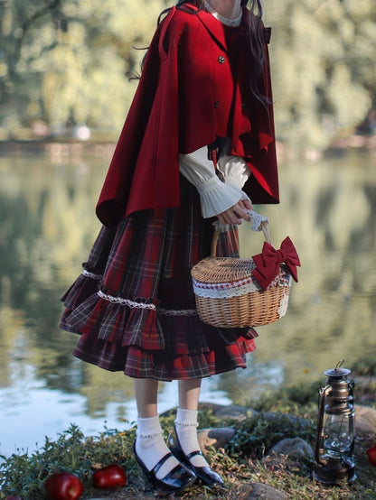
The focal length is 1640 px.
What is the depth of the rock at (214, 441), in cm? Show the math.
Opposite edges: (198, 440), (234, 433)
Actual size ≈ 12.0 cm
Size in the image = √((234 − 198)² + (440 − 433)²) = 37 px
Depth = focal length × actual size / size in the image = 1640 × 12.0 / 37 = 531.9 cm
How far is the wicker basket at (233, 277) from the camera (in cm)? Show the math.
Opposite edges: (218, 227), (218, 328)
Actual size ≈ 25.8 cm
Size in the image = 328 − 227 = 101 px
Depth = focal length × actual size / size in the image = 1640 × 25.8 / 101 = 418.9 cm
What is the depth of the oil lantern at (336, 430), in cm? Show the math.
Opposite edges: (338, 362), (338, 485)
Actual size ≈ 36.8 cm
Size in the image = 485 − 362 = 123 px
Depth = focal length × actual size / size in the image = 1640 × 36.8 / 123 = 490.7 cm
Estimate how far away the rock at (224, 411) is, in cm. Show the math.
Opposite edges: (198, 407), (258, 413)
Actual size ≈ 22.4 cm
Size in the image = √((258 − 198)² + (413 − 407)²) = 60 px
Depth = focal length × actual size / size in the image = 1640 × 22.4 / 60 = 612.3 cm
